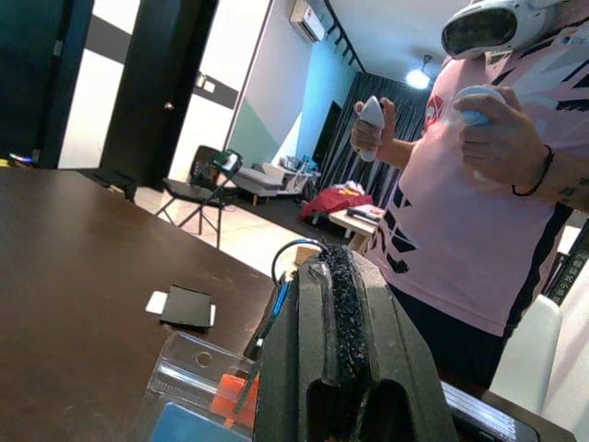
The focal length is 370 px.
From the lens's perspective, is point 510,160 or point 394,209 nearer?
point 510,160

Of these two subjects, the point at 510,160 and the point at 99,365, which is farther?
the point at 510,160

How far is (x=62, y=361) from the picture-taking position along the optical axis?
30.7 cm

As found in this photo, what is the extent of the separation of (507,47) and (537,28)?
44 mm

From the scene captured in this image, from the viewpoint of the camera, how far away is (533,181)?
0.49 metres

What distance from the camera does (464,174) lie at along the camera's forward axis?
0.59 meters

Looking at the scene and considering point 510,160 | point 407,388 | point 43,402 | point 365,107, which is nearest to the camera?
point 407,388

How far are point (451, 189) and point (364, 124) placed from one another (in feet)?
0.66

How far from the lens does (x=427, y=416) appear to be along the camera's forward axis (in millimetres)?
63

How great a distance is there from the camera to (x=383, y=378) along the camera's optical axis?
0.07 meters

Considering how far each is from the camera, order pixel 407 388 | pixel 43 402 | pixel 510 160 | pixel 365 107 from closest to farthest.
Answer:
1. pixel 407 388
2. pixel 43 402
3. pixel 510 160
4. pixel 365 107

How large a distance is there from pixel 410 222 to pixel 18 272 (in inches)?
22.84

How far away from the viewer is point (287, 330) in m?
0.08

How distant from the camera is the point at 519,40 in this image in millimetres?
582

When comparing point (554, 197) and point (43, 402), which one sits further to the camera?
point (554, 197)

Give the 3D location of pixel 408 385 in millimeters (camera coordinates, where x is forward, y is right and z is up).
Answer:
(67, 21, -31)

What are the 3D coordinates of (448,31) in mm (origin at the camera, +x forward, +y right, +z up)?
(677, 285, 335)

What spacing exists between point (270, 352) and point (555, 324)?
1188 millimetres

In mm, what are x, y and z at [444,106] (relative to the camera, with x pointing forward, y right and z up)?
(708, 290, 208)

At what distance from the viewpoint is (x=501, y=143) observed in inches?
18.23

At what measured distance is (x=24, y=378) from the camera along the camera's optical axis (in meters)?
0.28

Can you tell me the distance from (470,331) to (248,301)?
1.184 ft

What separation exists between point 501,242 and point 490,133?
0.19 m
